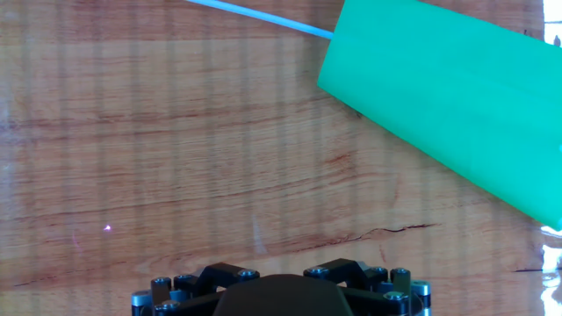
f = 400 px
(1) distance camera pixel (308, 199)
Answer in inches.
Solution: Approximately 17.6in.
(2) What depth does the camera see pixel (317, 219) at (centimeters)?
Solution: Depth: 44.8cm.
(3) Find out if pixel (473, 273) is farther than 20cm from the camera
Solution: Yes
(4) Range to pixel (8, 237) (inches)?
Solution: It's about 17.4in away.
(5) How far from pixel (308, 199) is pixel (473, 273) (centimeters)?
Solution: 20.5cm or so.
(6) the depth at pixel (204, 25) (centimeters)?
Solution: Somewhere near 44.2cm.
